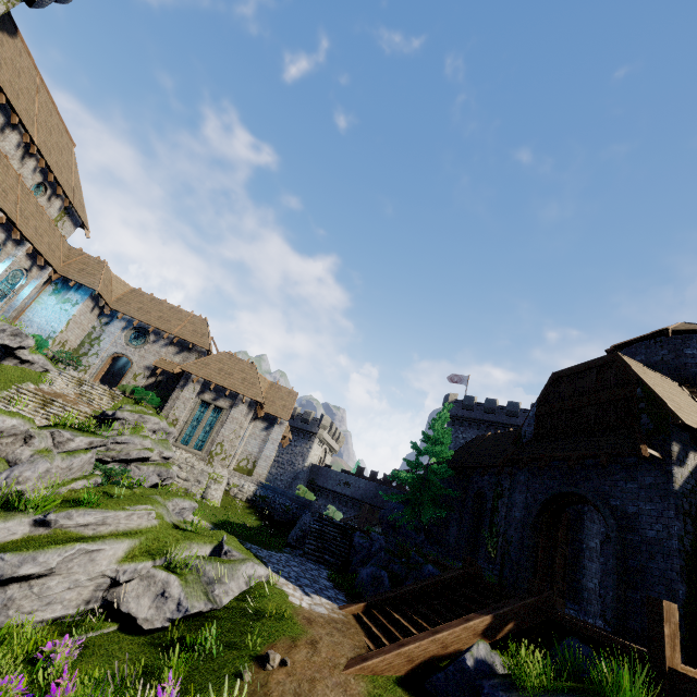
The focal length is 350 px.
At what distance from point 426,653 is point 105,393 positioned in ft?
81.9

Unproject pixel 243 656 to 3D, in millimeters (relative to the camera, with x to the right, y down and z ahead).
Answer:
(-2226, 6518, 7383)

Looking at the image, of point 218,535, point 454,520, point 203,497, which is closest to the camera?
point 218,535

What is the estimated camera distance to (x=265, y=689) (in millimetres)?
6617

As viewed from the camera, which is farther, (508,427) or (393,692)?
(508,427)

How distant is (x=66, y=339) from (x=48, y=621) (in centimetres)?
2497

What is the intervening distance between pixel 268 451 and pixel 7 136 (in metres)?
27.6

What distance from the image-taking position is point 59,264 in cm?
2667

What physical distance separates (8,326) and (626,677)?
85.1 ft

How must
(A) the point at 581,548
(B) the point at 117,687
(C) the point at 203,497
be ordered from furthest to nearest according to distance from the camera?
(C) the point at 203,497, (A) the point at 581,548, (B) the point at 117,687

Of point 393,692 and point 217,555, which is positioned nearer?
point 393,692

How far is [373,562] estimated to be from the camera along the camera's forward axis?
14.5m

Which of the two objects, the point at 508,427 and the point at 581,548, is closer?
the point at 581,548

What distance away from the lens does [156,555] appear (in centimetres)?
905

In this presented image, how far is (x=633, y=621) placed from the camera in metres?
9.23

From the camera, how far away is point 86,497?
9.06 meters

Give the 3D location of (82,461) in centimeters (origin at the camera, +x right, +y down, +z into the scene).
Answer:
(-815, 345, 1066)

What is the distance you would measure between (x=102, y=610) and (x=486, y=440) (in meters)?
23.1

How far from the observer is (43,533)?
27.0 feet

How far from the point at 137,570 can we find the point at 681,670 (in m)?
11.5

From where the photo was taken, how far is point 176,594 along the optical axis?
8.44m

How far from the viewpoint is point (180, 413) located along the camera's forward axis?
25766 millimetres

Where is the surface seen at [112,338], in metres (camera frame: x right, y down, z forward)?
(-19.55, -0.86, 28.89)
